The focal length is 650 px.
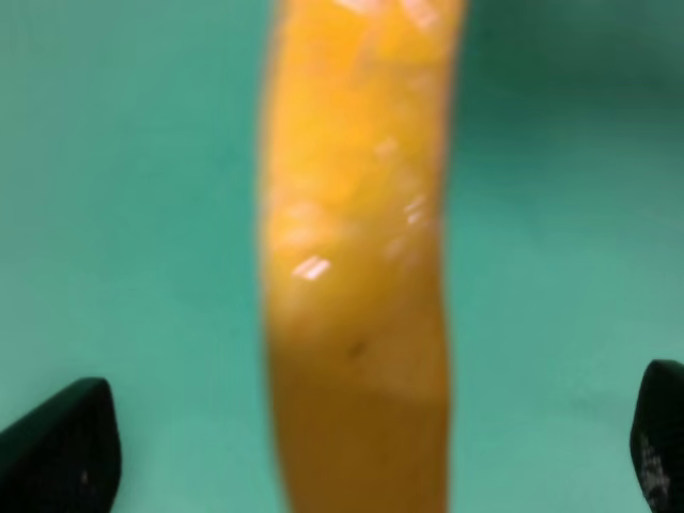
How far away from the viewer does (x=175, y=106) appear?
0.312m

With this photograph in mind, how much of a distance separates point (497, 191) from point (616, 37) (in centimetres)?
8.8

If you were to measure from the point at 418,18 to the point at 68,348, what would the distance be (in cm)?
22.9

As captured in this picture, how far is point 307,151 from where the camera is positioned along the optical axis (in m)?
0.306

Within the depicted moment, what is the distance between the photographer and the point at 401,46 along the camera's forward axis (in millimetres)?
303

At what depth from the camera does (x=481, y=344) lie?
307 mm

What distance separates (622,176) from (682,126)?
1.38 inches

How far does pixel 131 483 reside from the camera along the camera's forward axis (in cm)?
31.8

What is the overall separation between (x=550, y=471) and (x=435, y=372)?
7.1cm

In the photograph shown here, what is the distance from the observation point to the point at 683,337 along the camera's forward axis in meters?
0.303

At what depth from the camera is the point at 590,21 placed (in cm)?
30.1

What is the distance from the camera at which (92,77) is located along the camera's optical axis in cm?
31.4

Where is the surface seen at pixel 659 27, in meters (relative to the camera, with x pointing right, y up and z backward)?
(0.146, 0.103, -0.300)

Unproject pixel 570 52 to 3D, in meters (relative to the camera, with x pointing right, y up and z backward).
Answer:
(0.105, 0.092, -0.302)

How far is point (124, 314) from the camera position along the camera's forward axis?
31.6 cm

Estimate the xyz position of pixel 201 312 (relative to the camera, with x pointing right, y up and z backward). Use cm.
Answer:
(-6.7, -2.9, -31.4)

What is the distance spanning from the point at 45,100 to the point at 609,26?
0.267 metres

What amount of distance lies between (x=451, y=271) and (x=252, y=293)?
95mm
